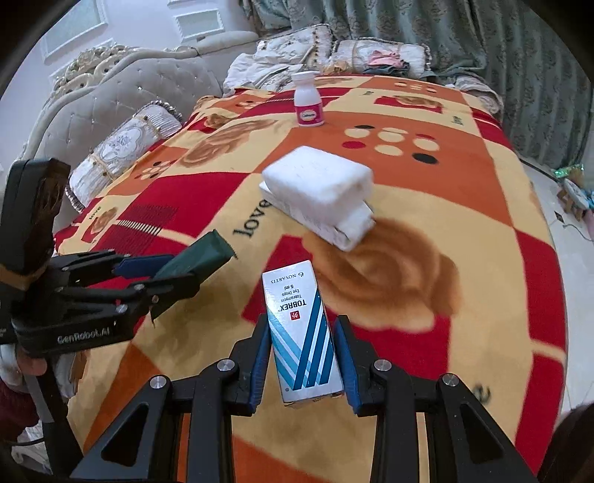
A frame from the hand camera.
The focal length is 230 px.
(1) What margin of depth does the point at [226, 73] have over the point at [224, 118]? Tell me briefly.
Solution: 49.5 centimetres, approximately.
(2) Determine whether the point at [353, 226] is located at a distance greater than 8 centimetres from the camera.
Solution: yes
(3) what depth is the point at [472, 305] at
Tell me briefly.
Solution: Roughly 13.7 centimetres from the viewpoint.
